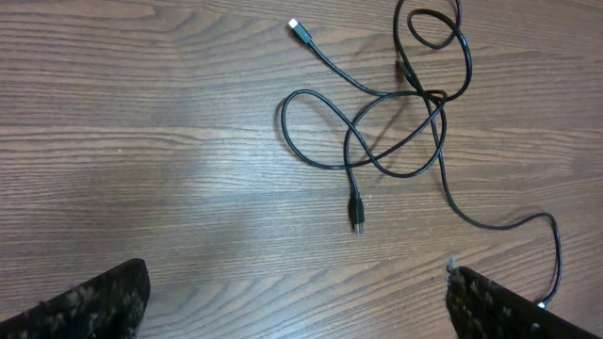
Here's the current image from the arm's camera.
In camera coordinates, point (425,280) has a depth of 39 centimeters.
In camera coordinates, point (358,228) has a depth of 36 centimeters.
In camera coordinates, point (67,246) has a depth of 28 centimeters.
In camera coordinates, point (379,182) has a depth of 37 centimeters.
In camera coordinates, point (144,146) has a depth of 30 centimeters.
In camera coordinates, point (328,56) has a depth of 36 centimeters.
